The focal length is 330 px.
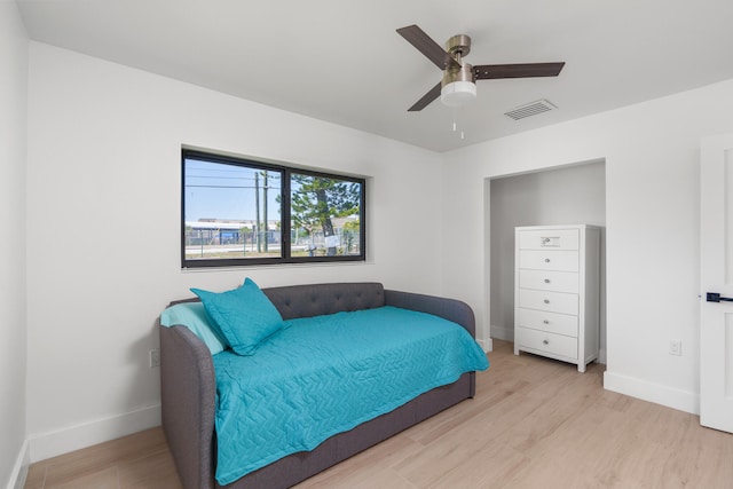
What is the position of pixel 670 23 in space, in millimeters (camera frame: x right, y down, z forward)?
(1591, -1157, 1743)

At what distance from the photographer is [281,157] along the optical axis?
9.39 feet

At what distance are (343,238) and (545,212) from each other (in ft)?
7.89

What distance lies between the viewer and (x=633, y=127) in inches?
106

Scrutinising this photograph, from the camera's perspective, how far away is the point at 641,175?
105 inches

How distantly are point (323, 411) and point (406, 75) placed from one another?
2.15 meters

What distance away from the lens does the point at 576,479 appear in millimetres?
1708

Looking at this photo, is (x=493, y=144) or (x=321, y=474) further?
(x=493, y=144)

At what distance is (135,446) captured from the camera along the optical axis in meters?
2.01

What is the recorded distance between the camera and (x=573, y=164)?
3129 mm

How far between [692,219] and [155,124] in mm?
3870

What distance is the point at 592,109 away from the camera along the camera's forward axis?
2.82 m

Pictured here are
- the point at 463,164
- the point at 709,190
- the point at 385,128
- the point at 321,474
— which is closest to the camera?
the point at 321,474

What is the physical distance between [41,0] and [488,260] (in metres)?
3.95

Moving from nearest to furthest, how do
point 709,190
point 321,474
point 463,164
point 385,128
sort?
point 321,474 → point 709,190 → point 385,128 → point 463,164

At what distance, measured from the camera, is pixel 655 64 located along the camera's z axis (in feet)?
7.00

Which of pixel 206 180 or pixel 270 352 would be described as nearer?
pixel 270 352

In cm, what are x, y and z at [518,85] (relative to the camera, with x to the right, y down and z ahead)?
(110, -115, 241)

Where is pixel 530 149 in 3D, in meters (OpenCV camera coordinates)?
(1.65, -0.96, 3.35)

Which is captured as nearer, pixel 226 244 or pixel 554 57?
pixel 554 57

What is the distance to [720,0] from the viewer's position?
1.58m

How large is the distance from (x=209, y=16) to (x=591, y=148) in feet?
10.1

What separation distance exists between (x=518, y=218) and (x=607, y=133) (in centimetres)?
146
